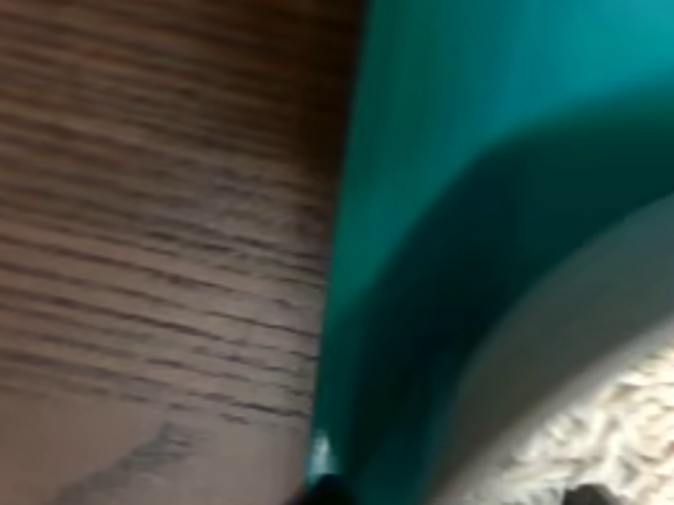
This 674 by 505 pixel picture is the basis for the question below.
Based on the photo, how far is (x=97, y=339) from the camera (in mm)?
121

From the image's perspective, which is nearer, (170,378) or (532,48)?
(532,48)

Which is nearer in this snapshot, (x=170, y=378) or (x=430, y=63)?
(x=430, y=63)

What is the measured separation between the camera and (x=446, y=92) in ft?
0.305

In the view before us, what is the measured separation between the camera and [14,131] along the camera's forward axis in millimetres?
110

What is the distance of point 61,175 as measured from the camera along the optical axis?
0.111 metres

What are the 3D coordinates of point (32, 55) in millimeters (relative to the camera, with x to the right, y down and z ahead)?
(-36, -23, 105)

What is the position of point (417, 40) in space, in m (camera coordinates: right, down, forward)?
(0.009, -0.023, 0.091)

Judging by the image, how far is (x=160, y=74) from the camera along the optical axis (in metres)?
0.105

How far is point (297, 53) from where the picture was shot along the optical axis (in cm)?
10.2

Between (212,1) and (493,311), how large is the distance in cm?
5.0

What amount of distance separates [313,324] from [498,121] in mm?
39

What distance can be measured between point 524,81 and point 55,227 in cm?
6.3

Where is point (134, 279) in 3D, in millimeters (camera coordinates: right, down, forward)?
(-26, 3, 117)

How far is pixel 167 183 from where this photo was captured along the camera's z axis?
0.362 ft

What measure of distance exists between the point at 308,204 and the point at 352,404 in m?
0.027

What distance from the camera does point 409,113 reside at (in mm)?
95

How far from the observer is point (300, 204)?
0.110 m

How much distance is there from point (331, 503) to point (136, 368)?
0.149 ft

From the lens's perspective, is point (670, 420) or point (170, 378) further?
point (170, 378)

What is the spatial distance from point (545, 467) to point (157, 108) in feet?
0.217
